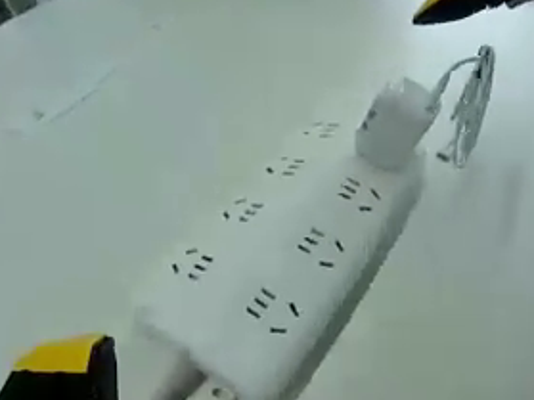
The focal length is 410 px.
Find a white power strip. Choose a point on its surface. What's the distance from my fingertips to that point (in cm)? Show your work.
Where the fingertips would meet: pixel (320, 306), depth ~ 12.4 cm
White power strip: pixel (245, 303), depth ~ 17.5 cm
Forward = object depth - fingertip depth = 17.5 - 12.4 = 5.1 cm
Right of the fingertips ~ -3.5 cm
Down from the fingertips ~ 2.0 cm
Total distance = sqrt(forward**2 + right**2 + down**2) = sqrt(5.1**2 + (-3.5)**2 + 2.0**2) = 6.5 cm
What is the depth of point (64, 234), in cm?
23.7
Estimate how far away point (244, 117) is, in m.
0.34
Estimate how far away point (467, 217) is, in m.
0.25
